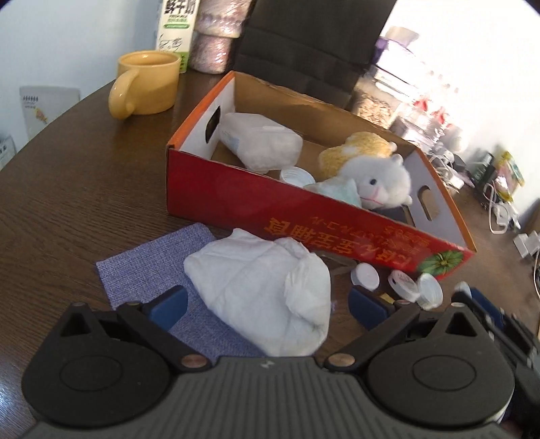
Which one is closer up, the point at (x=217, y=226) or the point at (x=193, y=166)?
point at (x=193, y=166)

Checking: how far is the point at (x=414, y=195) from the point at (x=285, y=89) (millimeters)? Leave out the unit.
252

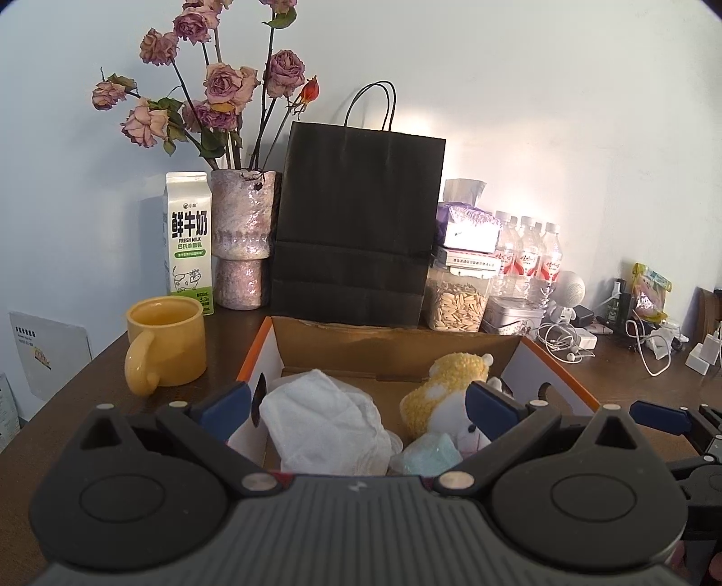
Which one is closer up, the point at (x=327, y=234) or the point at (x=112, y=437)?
point at (x=112, y=437)

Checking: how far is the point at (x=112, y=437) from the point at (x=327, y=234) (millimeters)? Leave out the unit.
484

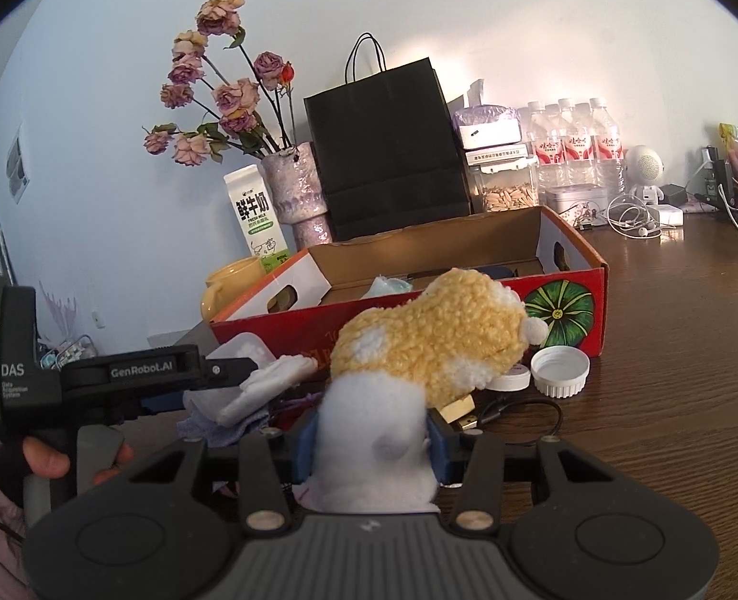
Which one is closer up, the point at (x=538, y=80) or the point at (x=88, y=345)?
point at (x=538, y=80)

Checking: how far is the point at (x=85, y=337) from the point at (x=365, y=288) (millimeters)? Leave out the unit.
1699

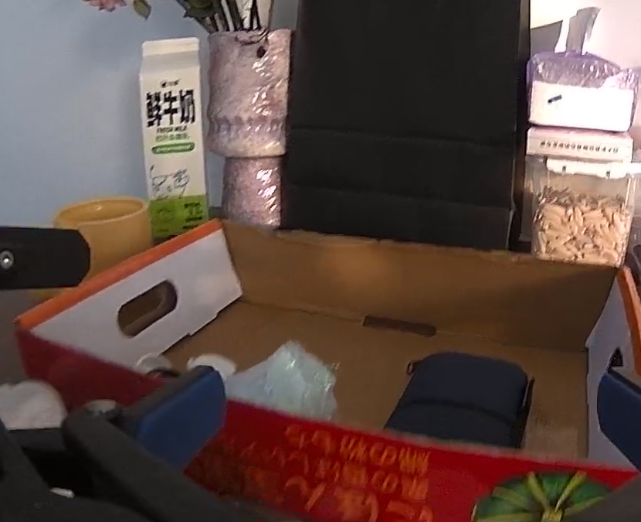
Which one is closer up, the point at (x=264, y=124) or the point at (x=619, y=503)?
point at (x=619, y=503)

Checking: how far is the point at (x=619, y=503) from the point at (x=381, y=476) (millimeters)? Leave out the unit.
165

